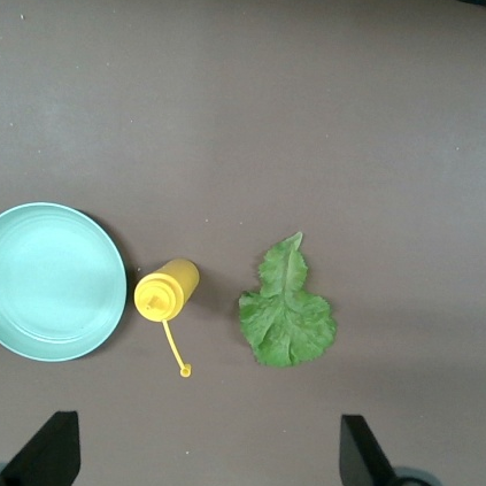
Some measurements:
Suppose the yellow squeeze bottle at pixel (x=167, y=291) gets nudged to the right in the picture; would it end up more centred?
yes

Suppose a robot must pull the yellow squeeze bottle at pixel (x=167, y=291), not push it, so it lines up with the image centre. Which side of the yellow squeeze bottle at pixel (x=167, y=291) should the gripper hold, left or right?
right

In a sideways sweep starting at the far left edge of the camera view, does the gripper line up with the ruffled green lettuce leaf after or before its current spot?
after

